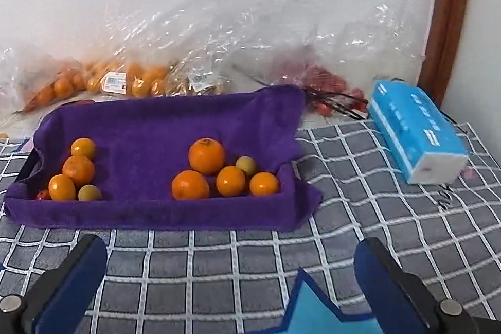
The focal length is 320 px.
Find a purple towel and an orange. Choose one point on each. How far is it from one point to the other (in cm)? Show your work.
Purple towel: pixel (143, 138), depth ≈ 43.9 cm
Orange: pixel (189, 185), depth ≈ 32.5 cm
Difference in the image plane ≈ 9.7 cm
Depth difference = 43.9 − 32.5 = 11.4 cm
Distance = √(difference in the image plane² + depth difference²) = √(9.7² + 11.4²) = 15.0 cm
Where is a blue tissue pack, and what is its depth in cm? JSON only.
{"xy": [429, 152], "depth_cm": 31.5}
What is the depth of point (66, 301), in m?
0.074
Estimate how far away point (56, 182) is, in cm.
32.6
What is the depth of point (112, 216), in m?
0.306
